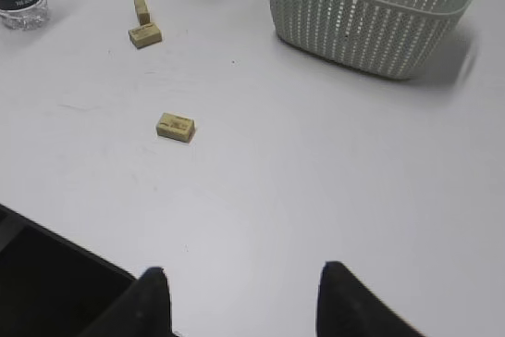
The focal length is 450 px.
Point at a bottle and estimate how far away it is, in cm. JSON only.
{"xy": [24, 18], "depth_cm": 51.2}
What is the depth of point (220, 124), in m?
0.453
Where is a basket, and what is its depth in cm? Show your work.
Location: (384, 37)
Edges: (282, 39), (442, 39)
Span in pixels = 442 - 282 = 160 px
Actual span ≈ 16.9 cm
Depth = focal length * actual span / span in pixels = 450 * 16.9 / 160 = 47.5 cm
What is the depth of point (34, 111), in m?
0.457
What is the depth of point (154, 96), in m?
0.472
